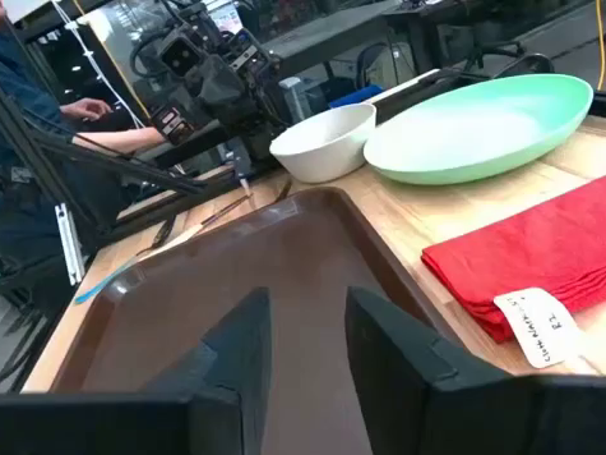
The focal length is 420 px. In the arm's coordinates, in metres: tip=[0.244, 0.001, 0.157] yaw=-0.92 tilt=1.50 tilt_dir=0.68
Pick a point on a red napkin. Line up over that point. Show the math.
Red napkin: at (581, 247)
Going straight down, the gripper lands: below the picture
Gap right in the picture ≈ 0.168 m
Gap up in the picture ≈ 0.176 m
Picture right, in the arm's axes = (cos(yaw), sin(yaw)) = (cos(-0.92), sin(-0.92)) = (0.606, -0.796)
Picture up, in the arm's axes = (-sin(yaw), cos(yaw)) = (0.796, 0.606)
Move = gap right × picture right + gap up × picture up = 0.168 × (0.606, -0.796) + 0.176 × (0.796, 0.606) = (0.242, -0.027) m
New position = tip + move = (0.244, 0.001) + (0.242, -0.027) = (0.486, -0.026) m
Length of the move = √(0.242² + (-0.027)²) = 0.244 m
Already lined up (within 0.02 m)? 0.244 ≥ 0.02, so no
